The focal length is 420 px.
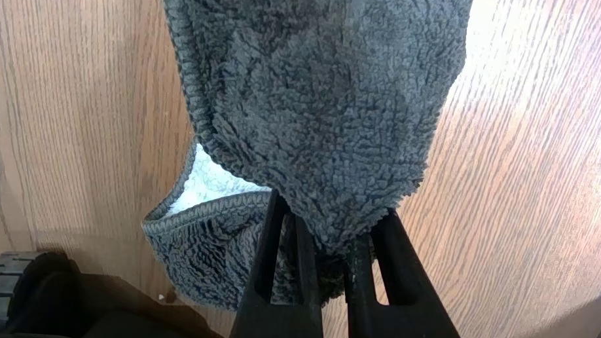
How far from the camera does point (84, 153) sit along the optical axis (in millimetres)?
445

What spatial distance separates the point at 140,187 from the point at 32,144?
122 millimetres

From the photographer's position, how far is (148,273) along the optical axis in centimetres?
49.2

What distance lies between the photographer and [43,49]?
0.408 m

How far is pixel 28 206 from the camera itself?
1.538 feet

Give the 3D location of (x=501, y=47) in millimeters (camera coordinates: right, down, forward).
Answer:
(190, -115, 407)

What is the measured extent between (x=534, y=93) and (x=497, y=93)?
0.120 ft

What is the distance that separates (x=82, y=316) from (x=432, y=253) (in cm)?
42.7

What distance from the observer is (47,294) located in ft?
1.431

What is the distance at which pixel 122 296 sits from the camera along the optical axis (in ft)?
1.652

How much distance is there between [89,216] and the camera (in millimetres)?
470

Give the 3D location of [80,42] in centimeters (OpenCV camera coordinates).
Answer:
(-21.3, -12.2, 40.5)

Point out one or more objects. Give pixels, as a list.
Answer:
- cloth [321,95]

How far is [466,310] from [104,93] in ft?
1.567

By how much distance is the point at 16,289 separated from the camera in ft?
1.321
